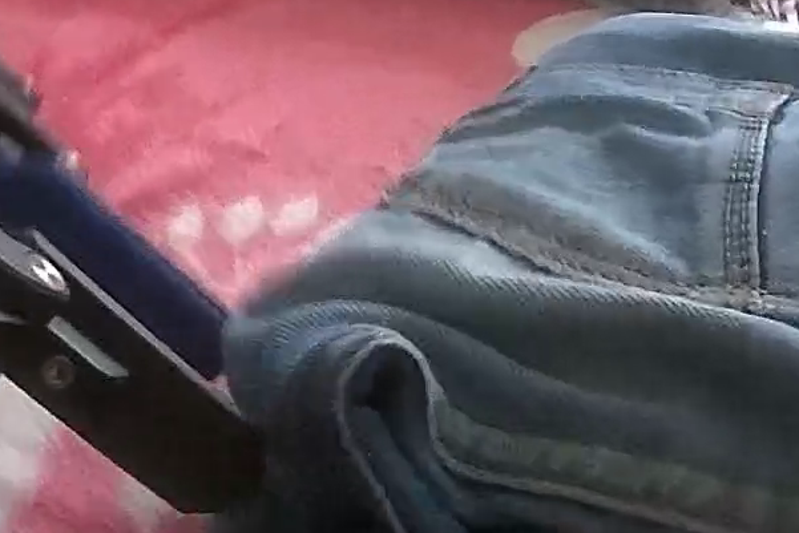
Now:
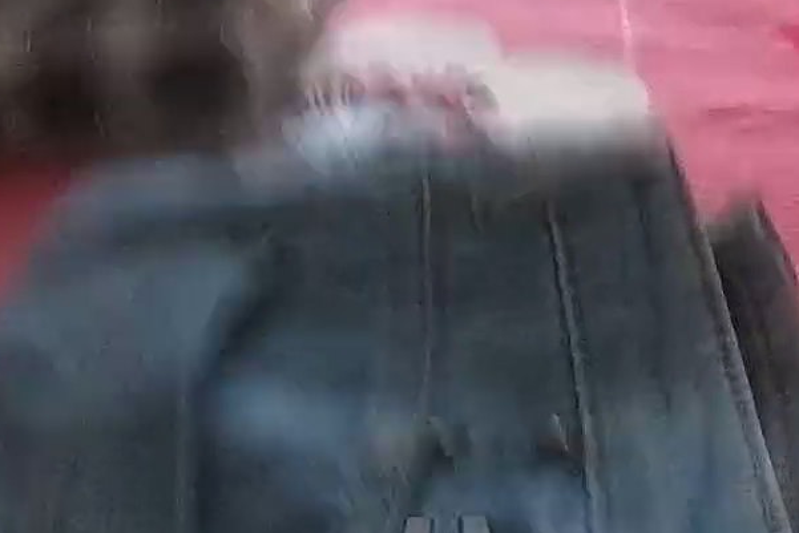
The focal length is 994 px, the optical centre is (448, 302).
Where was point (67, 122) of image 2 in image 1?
out of view
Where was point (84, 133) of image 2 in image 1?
out of view
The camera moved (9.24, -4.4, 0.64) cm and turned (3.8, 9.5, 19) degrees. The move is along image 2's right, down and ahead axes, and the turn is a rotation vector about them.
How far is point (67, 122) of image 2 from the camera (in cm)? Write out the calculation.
In image 1: out of view, so can't triangulate
Depth by eye: about 40.0 cm
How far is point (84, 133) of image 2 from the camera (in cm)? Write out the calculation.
In image 1: out of view, so can't triangulate
Depth by eye: about 40.4 cm
